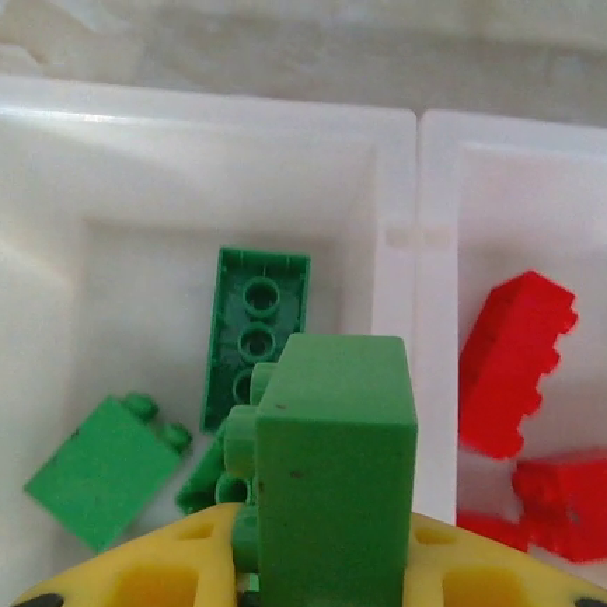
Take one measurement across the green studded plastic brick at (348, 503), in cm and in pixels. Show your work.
True size ≈ 1.8 cm
Opposite edges: (256, 498), (411, 508)
Size in pixels = sqrt((411 - 256)^2 + (508 - 498)^2) = 155 px
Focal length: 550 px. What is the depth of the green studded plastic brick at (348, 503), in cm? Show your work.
Depth = focal length * true size / size in pixels = 550 * 1.8 / 155 = 6.4 cm
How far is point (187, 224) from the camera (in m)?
0.21
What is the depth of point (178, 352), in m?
0.21
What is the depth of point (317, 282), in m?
0.21
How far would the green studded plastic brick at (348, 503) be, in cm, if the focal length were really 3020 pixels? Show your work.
Depth = focal length * true size / size in pixels = 3020 * 1.8 / 155 = 35.1 cm
